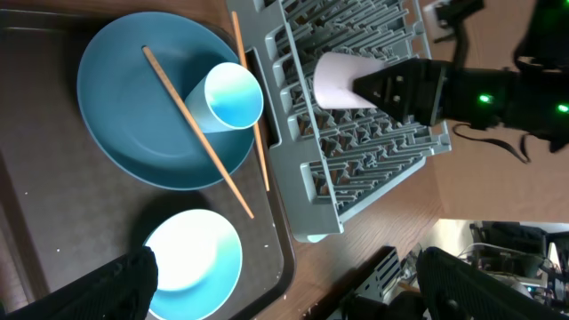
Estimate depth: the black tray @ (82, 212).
291 mm
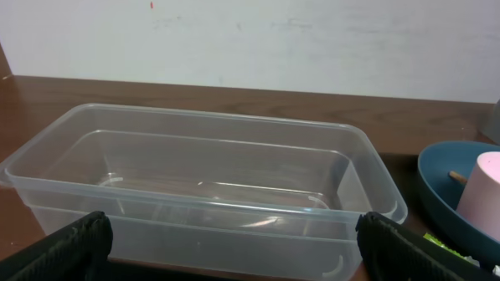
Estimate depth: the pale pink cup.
255 mm
